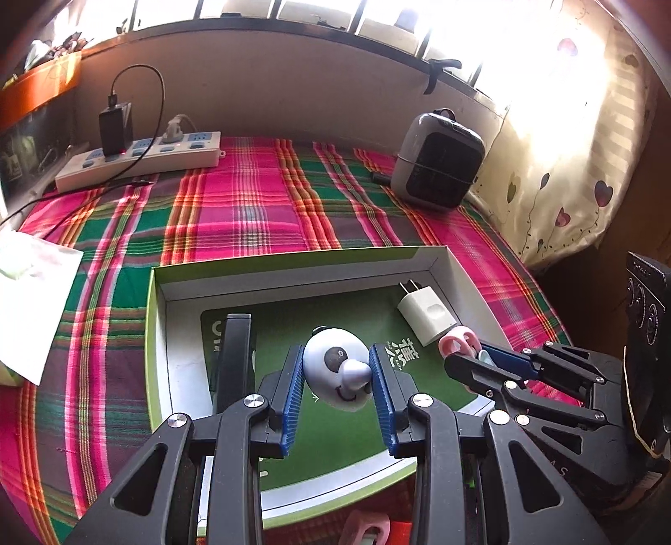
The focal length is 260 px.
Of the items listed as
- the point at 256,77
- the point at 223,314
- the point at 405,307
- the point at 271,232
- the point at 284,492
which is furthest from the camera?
the point at 256,77

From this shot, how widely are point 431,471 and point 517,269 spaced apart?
0.40m

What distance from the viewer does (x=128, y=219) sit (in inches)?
7.41

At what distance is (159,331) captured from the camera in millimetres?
125

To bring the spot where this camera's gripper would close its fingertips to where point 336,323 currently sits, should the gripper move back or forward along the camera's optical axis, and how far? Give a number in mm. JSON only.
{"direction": "forward", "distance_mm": 52}

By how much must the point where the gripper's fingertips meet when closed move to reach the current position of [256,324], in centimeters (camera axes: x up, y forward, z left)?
(0.8, 3.4, 5.2)

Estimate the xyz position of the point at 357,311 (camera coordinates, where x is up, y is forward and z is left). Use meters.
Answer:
(-0.020, 0.194, -0.017)

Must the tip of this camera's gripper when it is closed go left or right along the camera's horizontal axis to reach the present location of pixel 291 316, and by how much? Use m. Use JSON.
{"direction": "left", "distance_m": 0.030}

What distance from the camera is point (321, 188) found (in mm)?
304

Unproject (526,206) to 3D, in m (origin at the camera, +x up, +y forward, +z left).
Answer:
(0.175, 0.438, -0.427)

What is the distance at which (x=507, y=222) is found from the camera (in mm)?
482

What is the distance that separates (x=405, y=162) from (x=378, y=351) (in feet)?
0.90

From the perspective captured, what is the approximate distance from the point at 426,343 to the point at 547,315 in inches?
10.32

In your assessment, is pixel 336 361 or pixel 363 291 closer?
pixel 336 361

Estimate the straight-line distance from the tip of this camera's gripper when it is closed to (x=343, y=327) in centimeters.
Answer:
5.2

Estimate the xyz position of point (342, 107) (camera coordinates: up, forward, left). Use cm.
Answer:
(32.5, 39.4, -1.5)

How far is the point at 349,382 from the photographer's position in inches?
4.05

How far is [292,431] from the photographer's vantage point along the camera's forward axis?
2.98 inches

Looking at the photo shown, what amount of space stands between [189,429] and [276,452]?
28 millimetres

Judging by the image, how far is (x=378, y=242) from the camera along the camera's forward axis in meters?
0.26

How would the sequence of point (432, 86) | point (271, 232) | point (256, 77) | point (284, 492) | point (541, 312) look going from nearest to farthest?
point (284, 492), point (271, 232), point (541, 312), point (256, 77), point (432, 86)

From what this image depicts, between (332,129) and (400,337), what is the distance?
0.41 m

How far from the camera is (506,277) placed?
0.30 meters

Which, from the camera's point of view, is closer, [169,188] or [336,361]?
[336,361]

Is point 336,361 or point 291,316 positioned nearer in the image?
point 336,361

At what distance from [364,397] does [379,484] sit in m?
0.04

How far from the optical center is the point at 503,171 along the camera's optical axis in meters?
0.47
